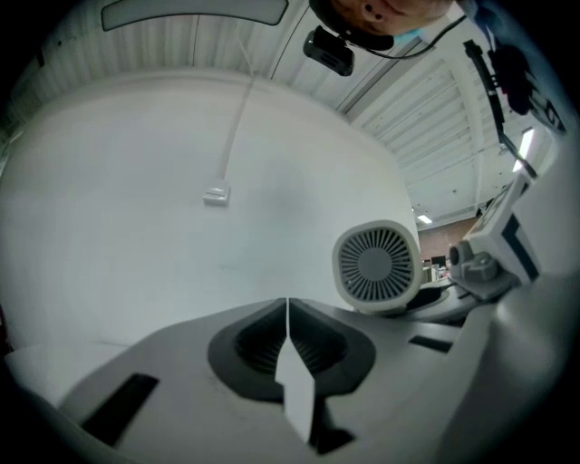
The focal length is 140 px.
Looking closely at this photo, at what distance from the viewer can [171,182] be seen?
0.395 m

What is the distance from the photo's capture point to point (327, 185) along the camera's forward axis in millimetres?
726

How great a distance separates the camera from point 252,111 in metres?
0.627

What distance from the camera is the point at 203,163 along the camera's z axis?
1.509ft

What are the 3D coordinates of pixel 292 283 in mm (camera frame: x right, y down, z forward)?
(7, 196, 505)

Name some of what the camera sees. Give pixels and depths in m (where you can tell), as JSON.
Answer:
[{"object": "thin white cable", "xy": [236, 126]}, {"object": "small white box", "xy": [215, 194], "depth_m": 0.420}]

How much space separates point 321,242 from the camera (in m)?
0.613

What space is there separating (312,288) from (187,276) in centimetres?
46.1

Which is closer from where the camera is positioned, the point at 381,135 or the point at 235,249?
the point at 235,249

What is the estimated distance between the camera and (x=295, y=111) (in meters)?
0.792

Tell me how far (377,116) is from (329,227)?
163.3cm

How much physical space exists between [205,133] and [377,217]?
45.67 inches

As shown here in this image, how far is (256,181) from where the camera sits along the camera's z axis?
0.539m

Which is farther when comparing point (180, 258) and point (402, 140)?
point (402, 140)

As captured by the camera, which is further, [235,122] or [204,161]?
[235,122]

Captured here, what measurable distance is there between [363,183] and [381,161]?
0.701m

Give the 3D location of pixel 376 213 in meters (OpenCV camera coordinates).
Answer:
(0.635, -0.139, 0.906)

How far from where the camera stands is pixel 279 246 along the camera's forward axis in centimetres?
52.0
